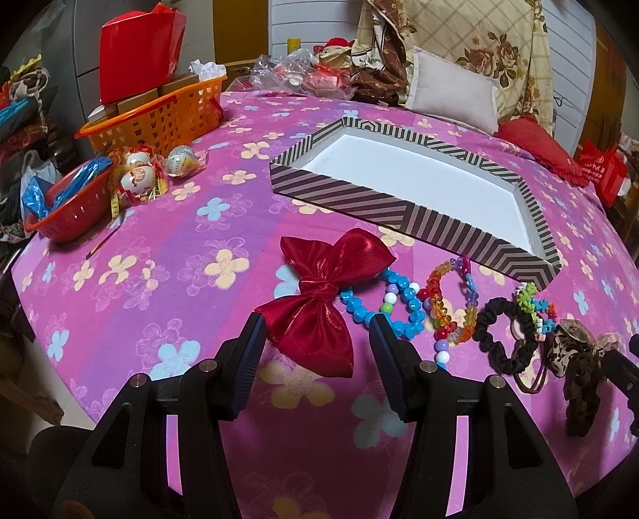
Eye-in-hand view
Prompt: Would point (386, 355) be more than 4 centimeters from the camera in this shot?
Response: Yes.

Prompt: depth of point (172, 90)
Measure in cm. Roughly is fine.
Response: About 31 centimeters.

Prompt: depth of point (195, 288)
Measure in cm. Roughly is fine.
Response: About 18 centimeters.

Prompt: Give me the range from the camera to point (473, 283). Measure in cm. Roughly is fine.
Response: About 17 centimeters.

